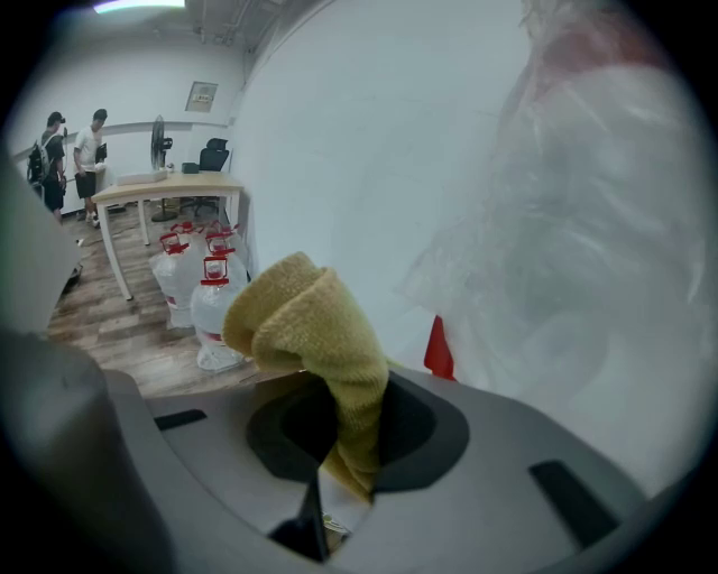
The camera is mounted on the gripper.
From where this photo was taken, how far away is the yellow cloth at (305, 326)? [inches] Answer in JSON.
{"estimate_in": 2.8}
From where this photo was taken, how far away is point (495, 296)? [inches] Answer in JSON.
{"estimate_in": 8.3}
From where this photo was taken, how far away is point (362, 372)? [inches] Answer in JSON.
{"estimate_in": 3.0}
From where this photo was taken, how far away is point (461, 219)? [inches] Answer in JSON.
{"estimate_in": 9.0}
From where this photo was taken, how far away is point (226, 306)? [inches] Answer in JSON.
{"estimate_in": 23.8}
